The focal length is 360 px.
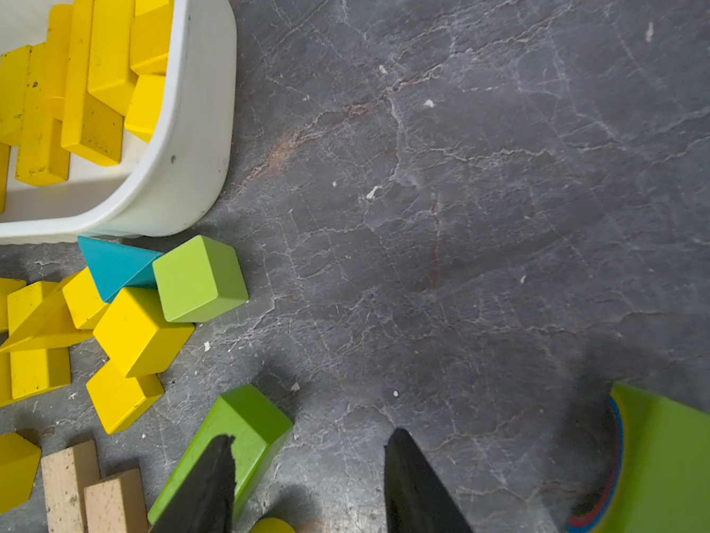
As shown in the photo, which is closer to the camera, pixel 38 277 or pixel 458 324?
pixel 458 324

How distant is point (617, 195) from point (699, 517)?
3.99 inches

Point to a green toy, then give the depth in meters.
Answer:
[684,491], 0.116 meters

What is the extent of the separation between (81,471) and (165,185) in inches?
6.11

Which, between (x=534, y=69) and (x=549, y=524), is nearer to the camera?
(x=549, y=524)

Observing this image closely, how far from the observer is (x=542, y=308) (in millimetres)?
157

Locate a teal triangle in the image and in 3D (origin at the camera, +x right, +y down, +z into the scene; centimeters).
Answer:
(113, 272), at (-12.2, 0.3, 16.4)

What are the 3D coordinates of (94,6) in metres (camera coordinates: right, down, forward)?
(-0.158, -0.147, 0.192)

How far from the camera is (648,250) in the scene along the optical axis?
153 millimetres

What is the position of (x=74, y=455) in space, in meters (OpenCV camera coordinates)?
(-0.151, 0.095, 0.173)

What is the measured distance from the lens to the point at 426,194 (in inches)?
6.73

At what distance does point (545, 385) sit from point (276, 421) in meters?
0.112

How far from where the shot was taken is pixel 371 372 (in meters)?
0.165

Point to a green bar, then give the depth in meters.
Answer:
(245, 431), 0.142 meters

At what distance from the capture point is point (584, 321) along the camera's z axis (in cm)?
15.3

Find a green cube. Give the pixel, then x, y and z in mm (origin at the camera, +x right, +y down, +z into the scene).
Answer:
(199, 277), at (-71, 5, 153)

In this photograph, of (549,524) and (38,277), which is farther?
(38,277)

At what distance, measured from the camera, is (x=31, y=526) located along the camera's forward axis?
0.187 m

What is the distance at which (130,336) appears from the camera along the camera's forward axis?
6.17 inches

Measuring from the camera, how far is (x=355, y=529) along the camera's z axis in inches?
6.20

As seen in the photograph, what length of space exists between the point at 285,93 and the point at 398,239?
0.099 meters
